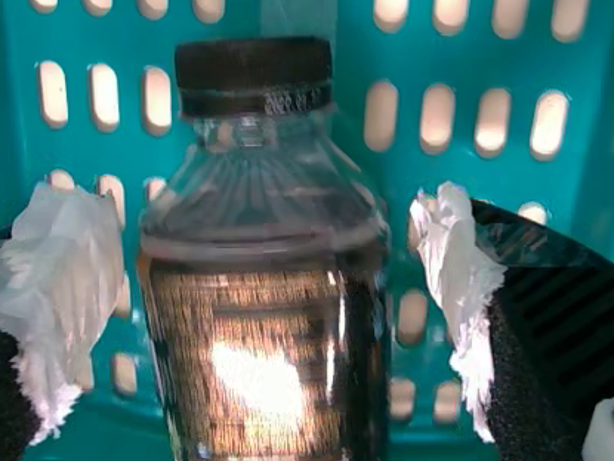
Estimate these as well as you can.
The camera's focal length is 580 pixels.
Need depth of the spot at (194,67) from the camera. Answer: 13.1cm
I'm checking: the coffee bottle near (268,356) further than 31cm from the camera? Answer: no
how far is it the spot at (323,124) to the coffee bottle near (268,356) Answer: 5.8cm
